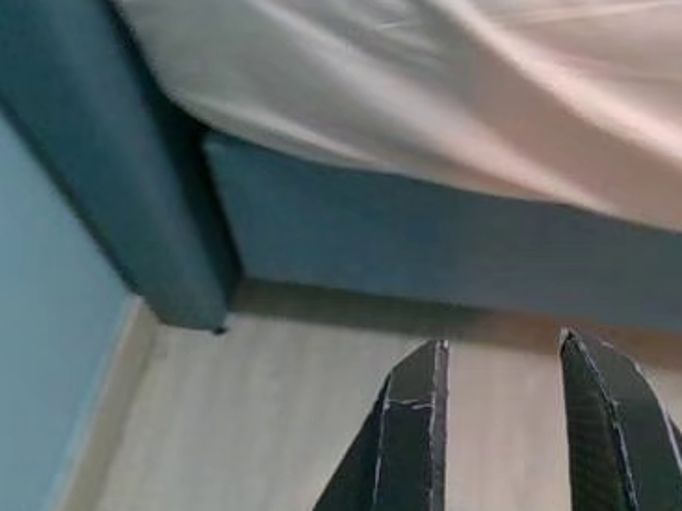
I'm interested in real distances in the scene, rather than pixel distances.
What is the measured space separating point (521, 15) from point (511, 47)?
1.9 centimetres

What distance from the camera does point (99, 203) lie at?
2.101 ft

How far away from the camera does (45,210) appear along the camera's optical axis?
2.050 ft

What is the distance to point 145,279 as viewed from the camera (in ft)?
2.488

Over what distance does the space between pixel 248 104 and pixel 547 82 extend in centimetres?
20.6

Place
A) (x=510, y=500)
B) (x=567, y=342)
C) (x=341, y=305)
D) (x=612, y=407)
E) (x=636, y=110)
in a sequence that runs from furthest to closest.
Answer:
(x=341, y=305) → (x=510, y=500) → (x=636, y=110) → (x=567, y=342) → (x=612, y=407)

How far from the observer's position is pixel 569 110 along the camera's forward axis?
0.458m

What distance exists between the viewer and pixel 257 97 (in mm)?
523

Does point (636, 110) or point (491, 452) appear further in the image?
point (491, 452)

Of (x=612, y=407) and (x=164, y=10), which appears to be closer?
(x=612, y=407)

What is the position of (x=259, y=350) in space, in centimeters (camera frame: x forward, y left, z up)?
(82.9, 8.5, -10.2)

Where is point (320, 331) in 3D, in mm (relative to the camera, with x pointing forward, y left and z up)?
(836, 20, -83)

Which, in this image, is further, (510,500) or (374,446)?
(510,500)

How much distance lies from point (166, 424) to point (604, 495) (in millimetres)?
753

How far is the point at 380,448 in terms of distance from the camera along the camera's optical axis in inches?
3.31

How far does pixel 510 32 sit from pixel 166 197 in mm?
326

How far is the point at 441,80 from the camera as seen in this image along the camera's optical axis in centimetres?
47.1

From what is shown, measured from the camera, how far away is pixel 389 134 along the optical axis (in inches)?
20.07

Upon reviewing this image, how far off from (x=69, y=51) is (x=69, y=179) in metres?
0.140

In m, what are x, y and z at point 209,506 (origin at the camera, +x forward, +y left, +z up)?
(0.742, 0.125, -0.242)

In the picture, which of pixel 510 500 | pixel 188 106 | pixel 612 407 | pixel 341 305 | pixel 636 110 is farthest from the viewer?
pixel 341 305

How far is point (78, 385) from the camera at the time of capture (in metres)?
0.730

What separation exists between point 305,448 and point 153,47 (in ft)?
1.390
